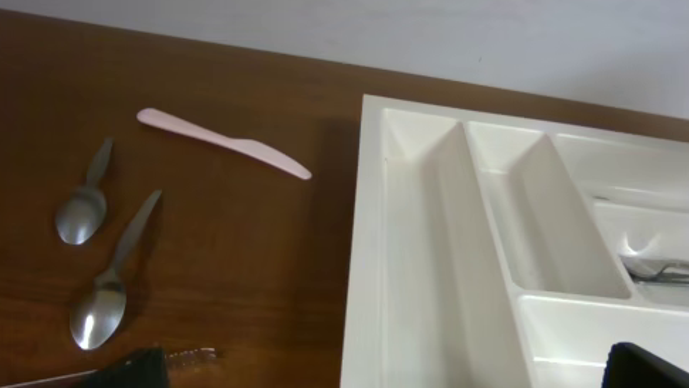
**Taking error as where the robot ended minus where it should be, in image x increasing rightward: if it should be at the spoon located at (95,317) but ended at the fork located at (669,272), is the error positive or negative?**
Positive.

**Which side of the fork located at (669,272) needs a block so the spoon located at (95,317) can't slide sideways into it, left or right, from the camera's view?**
Left.

